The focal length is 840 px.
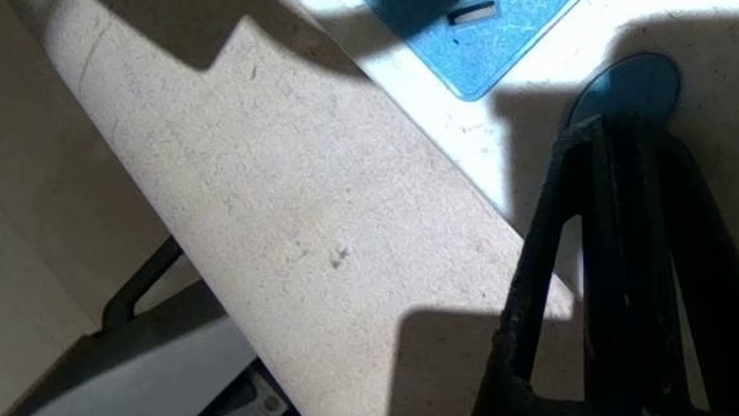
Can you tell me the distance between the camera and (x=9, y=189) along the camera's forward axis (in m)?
1.096

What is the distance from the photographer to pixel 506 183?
0.115m

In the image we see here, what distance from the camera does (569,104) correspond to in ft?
0.368

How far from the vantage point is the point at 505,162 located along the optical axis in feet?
0.377
